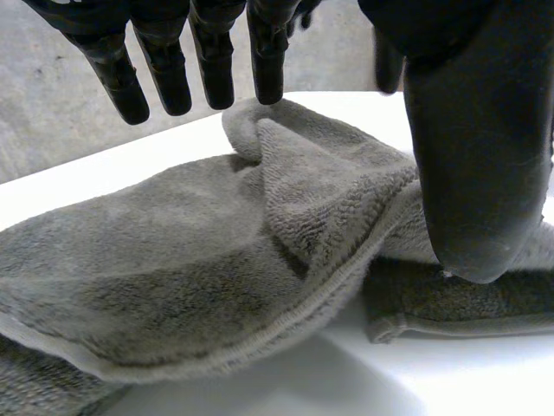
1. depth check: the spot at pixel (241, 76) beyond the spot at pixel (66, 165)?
Yep.
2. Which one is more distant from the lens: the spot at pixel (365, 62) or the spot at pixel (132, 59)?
The spot at pixel (365, 62).
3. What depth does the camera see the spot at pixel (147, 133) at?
About 0.701m.
